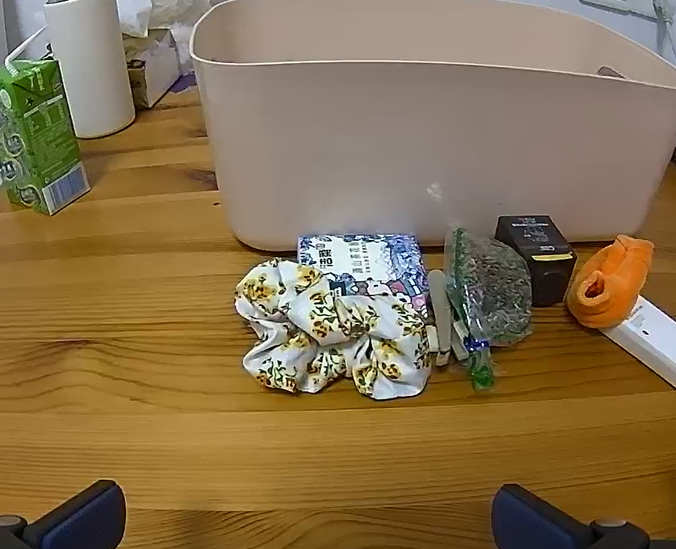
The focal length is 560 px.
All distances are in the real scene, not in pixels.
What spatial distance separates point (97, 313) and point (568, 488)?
0.25 meters

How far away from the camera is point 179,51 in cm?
58.4

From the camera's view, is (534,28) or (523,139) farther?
(534,28)

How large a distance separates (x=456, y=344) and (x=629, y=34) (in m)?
0.74

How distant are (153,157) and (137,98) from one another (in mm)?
126

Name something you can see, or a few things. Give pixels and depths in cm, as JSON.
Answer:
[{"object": "orange sock", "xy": [610, 280], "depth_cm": 26.2}, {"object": "small black box", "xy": [535, 246], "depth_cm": 28.3}, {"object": "beige bin", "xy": [429, 118], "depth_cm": 26.1}, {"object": "white box", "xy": [659, 343], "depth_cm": 25.1}, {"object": "green carton", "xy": [29, 145], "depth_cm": 33.3}, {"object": "patterned packet", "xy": [362, 258], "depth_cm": 28.4}]

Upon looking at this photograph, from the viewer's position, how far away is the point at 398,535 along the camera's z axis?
190mm

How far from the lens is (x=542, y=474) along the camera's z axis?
210mm

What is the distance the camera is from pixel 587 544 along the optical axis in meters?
0.09

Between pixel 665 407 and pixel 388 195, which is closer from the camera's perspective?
pixel 665 407

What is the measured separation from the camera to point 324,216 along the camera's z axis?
299 millimetres

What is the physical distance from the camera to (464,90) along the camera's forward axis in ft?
0.82

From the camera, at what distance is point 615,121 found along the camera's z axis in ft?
0.88

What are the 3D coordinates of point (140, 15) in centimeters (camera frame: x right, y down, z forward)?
(-19.7, -27.5, 51.1)

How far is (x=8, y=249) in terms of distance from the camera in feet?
1.11

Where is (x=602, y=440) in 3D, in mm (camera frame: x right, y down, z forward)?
(119, 71, 223)

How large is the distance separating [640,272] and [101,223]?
0.33 metres

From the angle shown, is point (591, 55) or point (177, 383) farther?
point (591, 55)
